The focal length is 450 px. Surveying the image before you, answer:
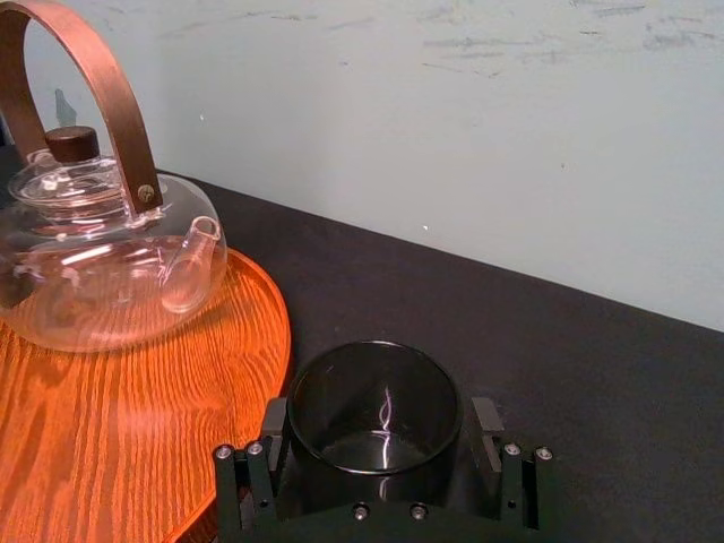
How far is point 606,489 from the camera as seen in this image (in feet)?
0.655

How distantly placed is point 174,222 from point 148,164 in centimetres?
3.8

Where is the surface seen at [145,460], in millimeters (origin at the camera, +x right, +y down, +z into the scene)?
(-105, 87, 211)

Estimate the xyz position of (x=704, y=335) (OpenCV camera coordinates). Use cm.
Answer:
(22.4, 3.8, 29.1)

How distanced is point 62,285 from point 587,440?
0.960ft

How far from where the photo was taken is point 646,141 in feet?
0.896

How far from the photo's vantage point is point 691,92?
9.85 inches

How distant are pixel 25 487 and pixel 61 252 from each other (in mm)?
119

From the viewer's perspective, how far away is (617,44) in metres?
0.259

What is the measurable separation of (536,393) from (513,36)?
0.226m

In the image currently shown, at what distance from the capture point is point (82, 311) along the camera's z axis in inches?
9.89

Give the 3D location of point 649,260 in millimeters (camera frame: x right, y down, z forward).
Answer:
(195, -12, 302)

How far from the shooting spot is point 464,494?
0.188 meters

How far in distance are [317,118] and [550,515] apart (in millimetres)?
368

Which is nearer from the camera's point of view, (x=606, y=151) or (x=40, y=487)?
(x=40, y=487)

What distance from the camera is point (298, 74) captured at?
1.321ft

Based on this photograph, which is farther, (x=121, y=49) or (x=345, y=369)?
(x=121, y=49)

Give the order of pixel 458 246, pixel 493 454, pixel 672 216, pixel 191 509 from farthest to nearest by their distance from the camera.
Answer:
1. pixel 458 246
2. pixel 672 216
3. pixel 191 509
4. pixel 493 454

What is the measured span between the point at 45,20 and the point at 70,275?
0.127 metres

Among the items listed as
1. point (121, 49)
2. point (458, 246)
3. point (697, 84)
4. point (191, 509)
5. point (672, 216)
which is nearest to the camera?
point (191, 509)

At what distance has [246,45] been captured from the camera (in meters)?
0.424

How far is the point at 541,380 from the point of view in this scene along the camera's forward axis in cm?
25.8

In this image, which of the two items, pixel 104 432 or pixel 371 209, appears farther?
pixel 371 209
